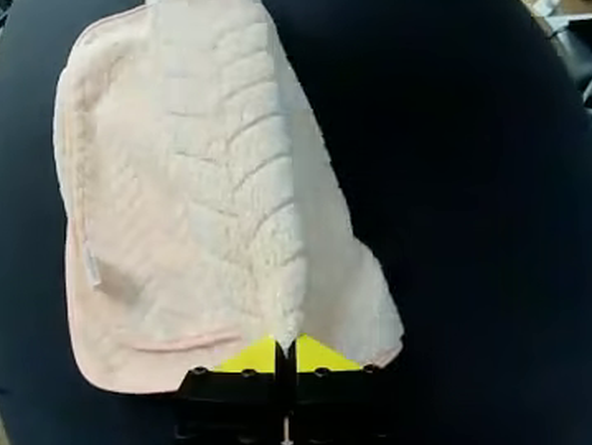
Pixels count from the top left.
Q1. For this image, is the spot at <437, 346> less than 400 millimetres away from the camera?
A1. Yes

Q2. For this image, is the spot at <325, 33> less than 480 millimetres away from the camera?
A2. Yes

Q3. For this image, is the spot at <446, 312> less than 540 millimetres away from the camera?
A3. Yes

Q4. For this image, is the spot at <91, 131> less than 520 millimetres away from the camera?
A4. Yes

Q5. For this image, is the spot at <75, 371> less than 110 millimetres away from the camera?
A5. No

Q6. For this image, is the spot at <497, 346> less than 500 millimetres away from the camera?
A6. Yes

Q7. The spot at <408, 231> is how far from the camera? I need it in mm. Tell me briefly.
A7. Somewhere near 239 millimetres.

Q8. If you measured straight from the spot at <91, 131> to the spot at <325, 33> with a ruler, what would you get? I need it in mm. Tell me briefly.
A8. Close to 229 millimetres.

